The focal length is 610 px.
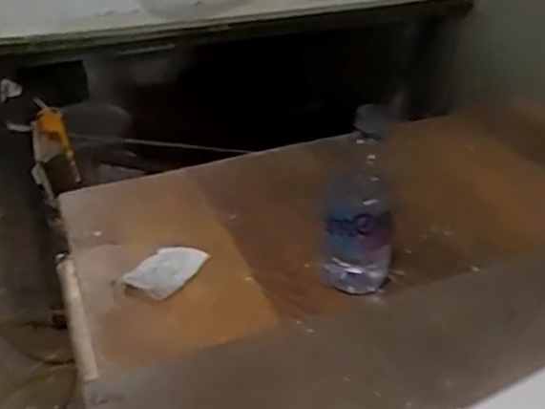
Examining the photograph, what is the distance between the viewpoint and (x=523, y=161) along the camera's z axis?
0.834 m

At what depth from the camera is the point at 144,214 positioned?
744mm

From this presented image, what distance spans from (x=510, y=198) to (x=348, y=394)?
403 millimetres

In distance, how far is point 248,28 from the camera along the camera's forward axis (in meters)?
1.338

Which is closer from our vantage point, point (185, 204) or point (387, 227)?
point (387, 227)

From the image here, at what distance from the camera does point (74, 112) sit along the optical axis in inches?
70.12

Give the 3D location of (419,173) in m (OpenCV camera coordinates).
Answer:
(0.191, -0.040, 0.798)

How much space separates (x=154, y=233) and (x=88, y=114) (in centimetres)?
118.8

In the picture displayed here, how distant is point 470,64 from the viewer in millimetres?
1640

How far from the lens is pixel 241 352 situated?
55.4 centimetres

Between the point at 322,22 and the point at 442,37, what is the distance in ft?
1.099

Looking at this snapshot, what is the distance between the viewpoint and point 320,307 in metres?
0.602

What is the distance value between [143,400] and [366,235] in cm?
24.5

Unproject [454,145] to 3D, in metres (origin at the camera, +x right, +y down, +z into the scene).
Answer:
(0.247, -0.079, 0.833)

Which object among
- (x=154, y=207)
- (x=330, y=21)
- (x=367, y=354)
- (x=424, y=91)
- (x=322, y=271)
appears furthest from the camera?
(x=424, y=91)

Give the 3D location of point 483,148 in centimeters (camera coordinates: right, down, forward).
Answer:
(28.7, -7.6, 84.0)

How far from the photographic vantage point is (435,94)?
67.78 inches

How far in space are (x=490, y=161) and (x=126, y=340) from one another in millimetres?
538

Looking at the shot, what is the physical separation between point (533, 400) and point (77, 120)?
1.645 meters

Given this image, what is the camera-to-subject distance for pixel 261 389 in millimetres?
517

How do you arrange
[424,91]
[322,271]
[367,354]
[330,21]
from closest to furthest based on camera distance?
[367,354] < [322,271] < [330,21] < [424,91]

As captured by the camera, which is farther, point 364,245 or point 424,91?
point 424,91

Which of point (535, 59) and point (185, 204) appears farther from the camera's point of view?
point (535, 59)
